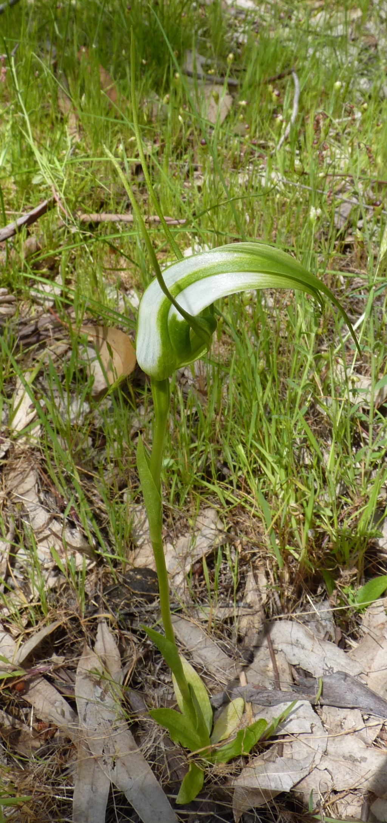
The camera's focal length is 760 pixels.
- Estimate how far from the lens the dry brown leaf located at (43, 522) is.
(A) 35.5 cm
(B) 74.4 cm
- (A) 35.5 cm
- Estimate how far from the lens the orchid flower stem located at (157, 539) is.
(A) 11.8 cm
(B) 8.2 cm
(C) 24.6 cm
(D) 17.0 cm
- (C) 24.6 cm
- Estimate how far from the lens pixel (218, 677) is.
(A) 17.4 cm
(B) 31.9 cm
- (B) 31.9 cm
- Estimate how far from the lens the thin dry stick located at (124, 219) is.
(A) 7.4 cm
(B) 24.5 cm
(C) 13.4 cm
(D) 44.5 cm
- (D) 44.5 cm
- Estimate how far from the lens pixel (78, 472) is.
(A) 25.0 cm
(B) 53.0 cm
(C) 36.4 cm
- (C) 36.4 cm
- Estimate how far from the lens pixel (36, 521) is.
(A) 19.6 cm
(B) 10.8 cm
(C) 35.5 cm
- (C) 35.5 cm
